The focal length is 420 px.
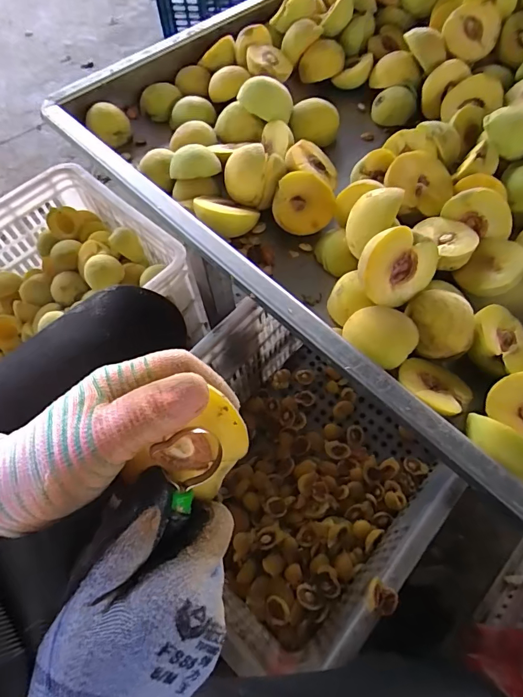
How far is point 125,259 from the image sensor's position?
705mm

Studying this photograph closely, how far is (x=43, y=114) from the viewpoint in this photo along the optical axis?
0.516 meters

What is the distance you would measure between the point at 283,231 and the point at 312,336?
0.550ft

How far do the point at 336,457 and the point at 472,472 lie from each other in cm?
43.6

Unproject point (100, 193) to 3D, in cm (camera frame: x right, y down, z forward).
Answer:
(-27.7, -26.8, 71.8)

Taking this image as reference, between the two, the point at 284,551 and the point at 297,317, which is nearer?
the point at 297,317

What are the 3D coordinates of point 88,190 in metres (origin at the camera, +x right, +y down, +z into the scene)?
(-0.311, -0.284, 0.749)

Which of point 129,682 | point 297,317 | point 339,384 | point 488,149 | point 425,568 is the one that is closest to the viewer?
point 129,682

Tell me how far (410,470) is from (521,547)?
0.194 m

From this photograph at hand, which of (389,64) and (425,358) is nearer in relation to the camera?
(425,358)

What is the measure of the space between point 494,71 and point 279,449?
2.034 ft

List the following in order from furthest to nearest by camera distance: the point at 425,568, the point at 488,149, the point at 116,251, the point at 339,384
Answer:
1. the point at 339,384
2. the point at 116,251
3. the point at 425,568
4. the point at 488,149

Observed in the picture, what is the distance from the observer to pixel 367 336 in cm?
34.6

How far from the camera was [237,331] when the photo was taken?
0.581 m

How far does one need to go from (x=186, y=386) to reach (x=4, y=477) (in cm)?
9.7

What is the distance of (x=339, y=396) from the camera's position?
2.537ft

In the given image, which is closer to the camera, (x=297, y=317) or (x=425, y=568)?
(x=297, y=317)

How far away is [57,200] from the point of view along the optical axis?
0.779 meters

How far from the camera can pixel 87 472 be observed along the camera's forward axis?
0.192m

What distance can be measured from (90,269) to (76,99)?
23.3 cm

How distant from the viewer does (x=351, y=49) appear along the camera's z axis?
58.8 cm

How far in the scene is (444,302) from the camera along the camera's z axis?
35.3 centimetres

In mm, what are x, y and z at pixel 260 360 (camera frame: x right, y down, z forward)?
(-1, 21, 705)
